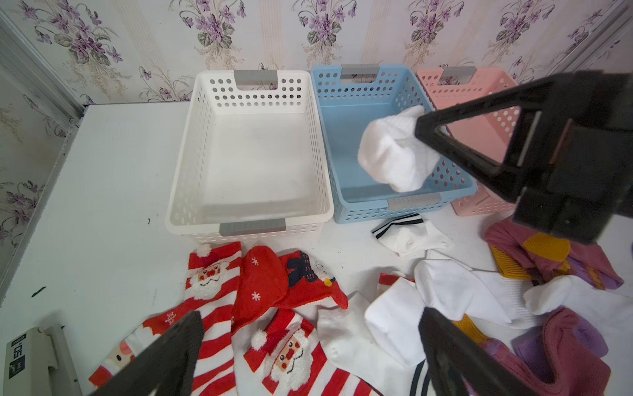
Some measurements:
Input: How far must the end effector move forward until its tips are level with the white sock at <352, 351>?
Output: 102 millimetres
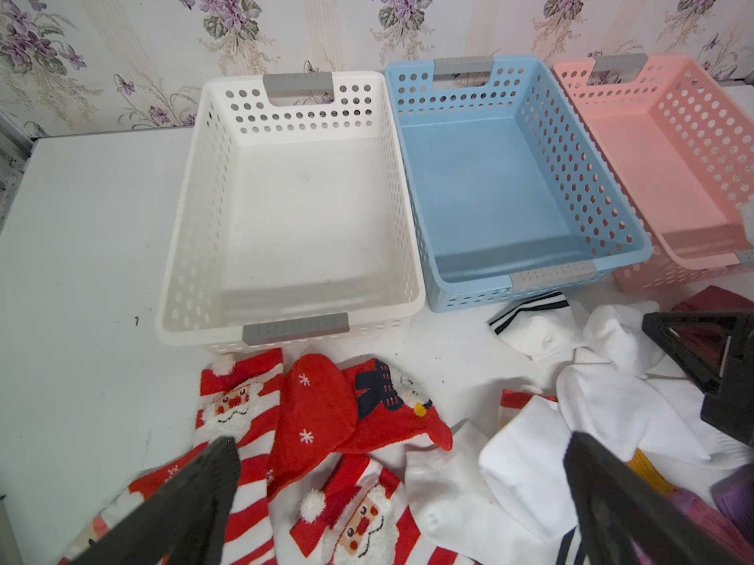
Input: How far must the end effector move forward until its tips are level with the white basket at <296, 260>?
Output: 272 millimetres
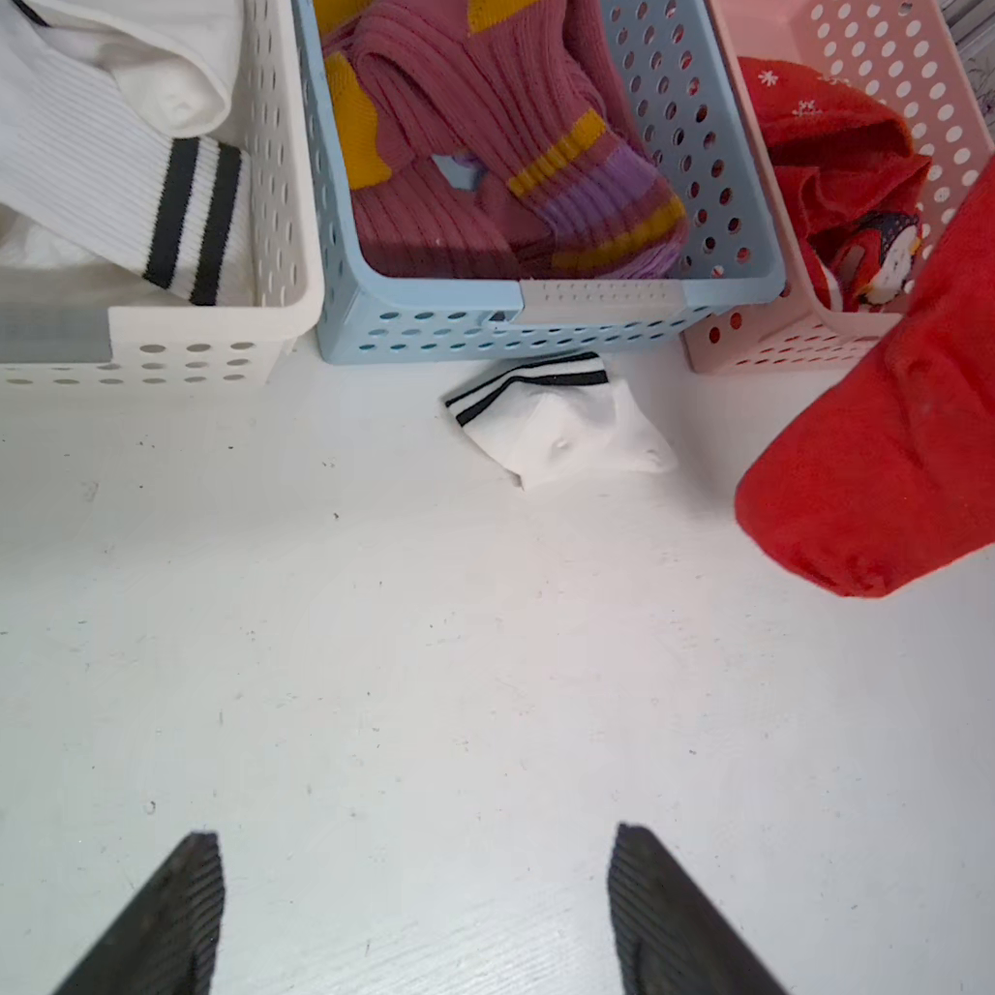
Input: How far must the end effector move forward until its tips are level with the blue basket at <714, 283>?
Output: 225 millimetres
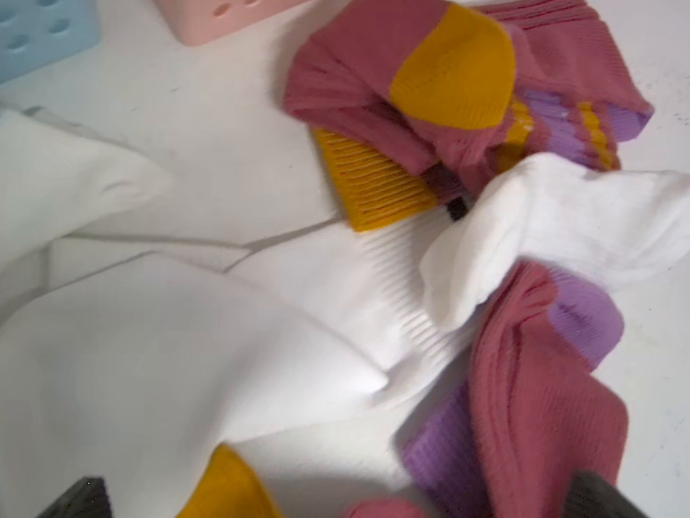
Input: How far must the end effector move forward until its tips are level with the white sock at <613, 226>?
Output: 125 millimetres
